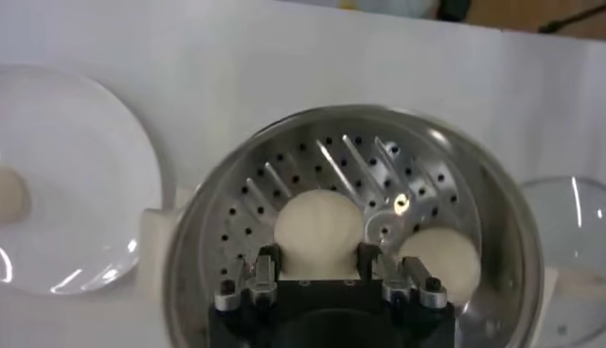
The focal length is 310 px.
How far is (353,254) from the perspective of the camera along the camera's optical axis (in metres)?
0.23

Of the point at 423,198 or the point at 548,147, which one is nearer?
the point at 423,198

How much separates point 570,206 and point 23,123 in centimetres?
78.2

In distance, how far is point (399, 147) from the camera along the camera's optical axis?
290 millimetres

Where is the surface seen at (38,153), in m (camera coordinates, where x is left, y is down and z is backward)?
(0.363, -0.036, -0.420)

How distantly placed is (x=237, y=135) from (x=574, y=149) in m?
0.49

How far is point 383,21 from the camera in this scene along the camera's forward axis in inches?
16.45

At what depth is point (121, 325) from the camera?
1.541 feet

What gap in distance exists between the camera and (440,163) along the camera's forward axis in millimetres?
294

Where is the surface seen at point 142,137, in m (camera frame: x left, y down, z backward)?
(0.213, -0.055, -0.406)

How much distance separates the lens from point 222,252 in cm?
30.9

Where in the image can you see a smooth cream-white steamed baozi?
[317,227]

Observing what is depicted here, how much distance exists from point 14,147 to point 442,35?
0.60m

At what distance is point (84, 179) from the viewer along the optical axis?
42.7 cm

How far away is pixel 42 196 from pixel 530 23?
146.0cm

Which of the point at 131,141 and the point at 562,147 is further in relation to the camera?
the point at 562,147

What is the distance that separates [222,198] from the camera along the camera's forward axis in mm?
295

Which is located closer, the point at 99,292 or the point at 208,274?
the point at 208,274
